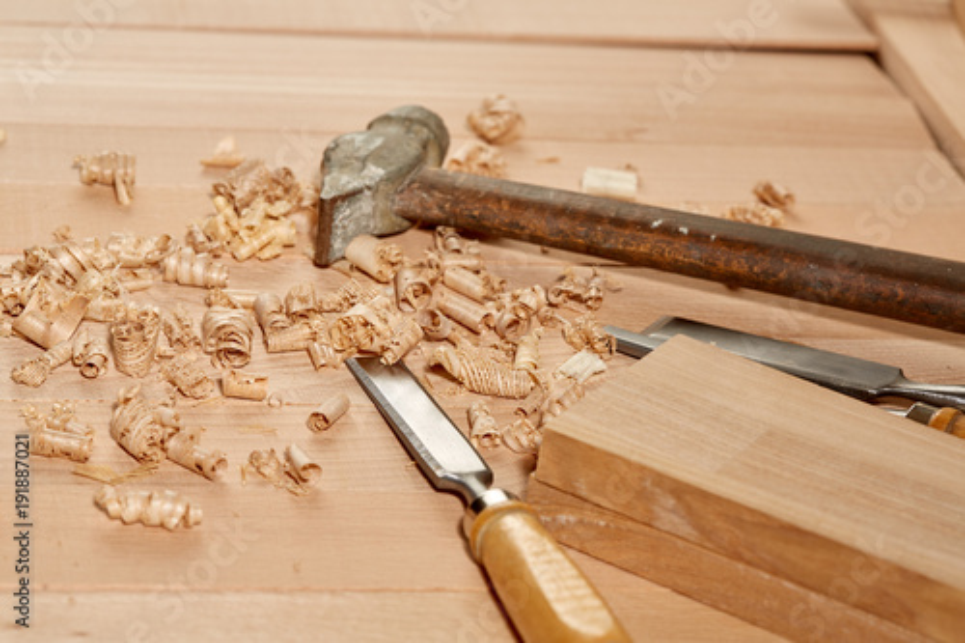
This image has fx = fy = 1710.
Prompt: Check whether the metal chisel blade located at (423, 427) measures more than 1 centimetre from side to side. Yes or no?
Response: Yes.

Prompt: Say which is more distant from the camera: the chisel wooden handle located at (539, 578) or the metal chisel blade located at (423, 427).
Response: The metal chisel blade.

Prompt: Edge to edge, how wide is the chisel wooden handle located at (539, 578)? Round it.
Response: ~3 centimetres.

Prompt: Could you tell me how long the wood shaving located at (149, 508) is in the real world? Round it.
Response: ~4 centimetres.

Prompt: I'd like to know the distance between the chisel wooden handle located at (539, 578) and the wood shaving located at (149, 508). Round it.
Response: ~17 centimetres.

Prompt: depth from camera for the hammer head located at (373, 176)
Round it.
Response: ~87 centimetres.

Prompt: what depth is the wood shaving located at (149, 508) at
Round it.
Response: ~69 centimetres.

